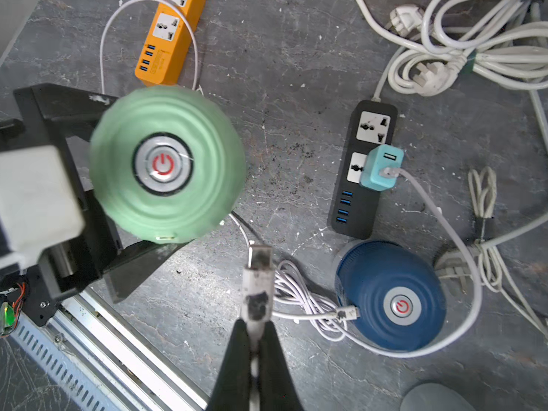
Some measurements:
> Teleop here, how wide is the mint green grinder seen at (167, 153) so I can set the jaws?
approximately 7.7 centimetres
> Which one is closer to the lens, the mint green grinder seen at (167, 153) or the teal adapter seen at (379, 178), in this image?
the mint green grinder
> Find the depth of the black power strip seen at (374, 118).
approximately 30.5 centimetres
